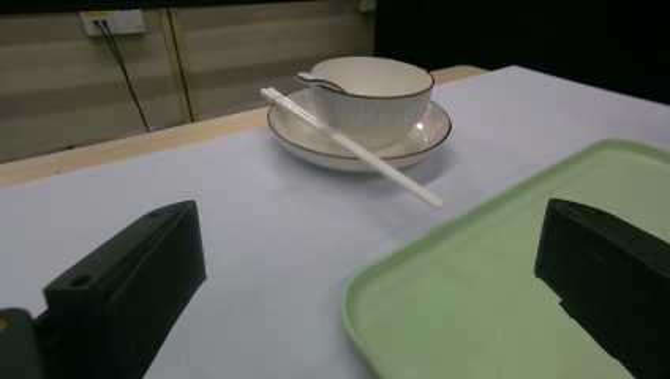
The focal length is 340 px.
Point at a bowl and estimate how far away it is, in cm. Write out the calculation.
Position in the image: (375, 112)
Opposite edges: (314, 97), (427, 107)
Apparent size = √((427 − 314)² + (107 − 97)²) = 113 px
Actual size ≈ 9.9 cm
Depth = focal length × actual size ÷ apparent size = 340 × 9.9 ÷ 113 = 29.8 cm
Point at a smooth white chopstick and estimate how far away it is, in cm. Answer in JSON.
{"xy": [354, 146], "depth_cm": 28.0}
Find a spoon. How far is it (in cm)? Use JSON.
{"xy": [310, 79], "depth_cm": 25.8}
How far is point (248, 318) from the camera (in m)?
0.188
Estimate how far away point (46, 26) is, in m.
1.027
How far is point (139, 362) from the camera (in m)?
0.062
